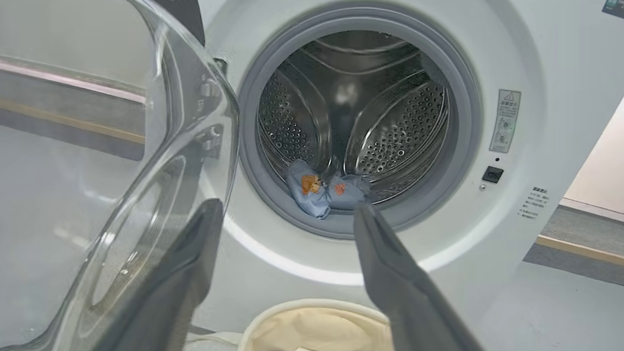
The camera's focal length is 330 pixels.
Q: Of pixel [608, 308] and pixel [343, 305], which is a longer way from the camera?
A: Pixel [608, 308]
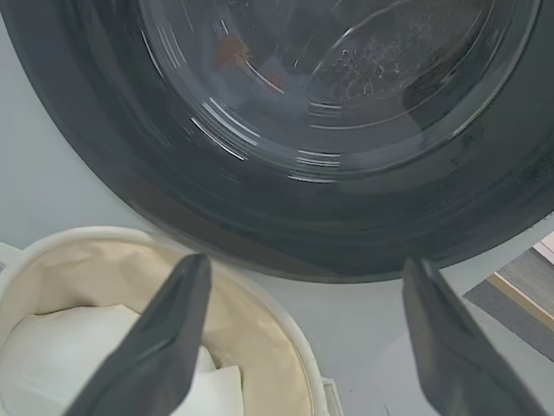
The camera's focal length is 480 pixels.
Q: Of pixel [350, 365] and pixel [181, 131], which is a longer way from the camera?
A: Pixel [350, 365]
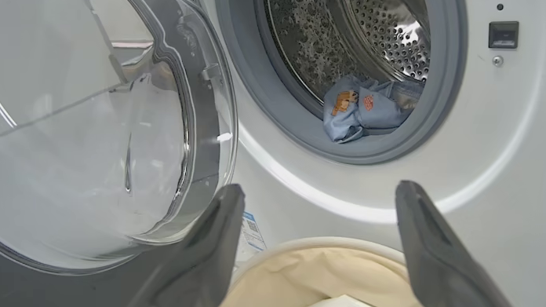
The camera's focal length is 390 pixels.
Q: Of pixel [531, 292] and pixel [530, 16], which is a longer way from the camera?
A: Pixel [531, 292]
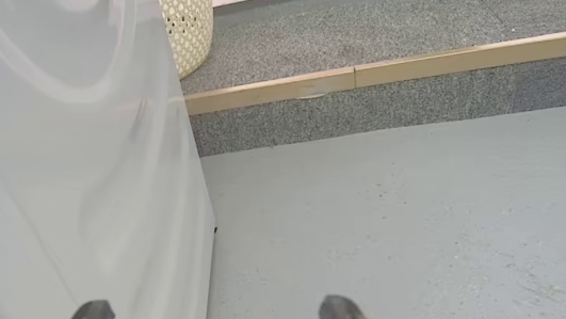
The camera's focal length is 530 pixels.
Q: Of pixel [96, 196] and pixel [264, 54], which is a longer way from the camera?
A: Pixel [264, 54]
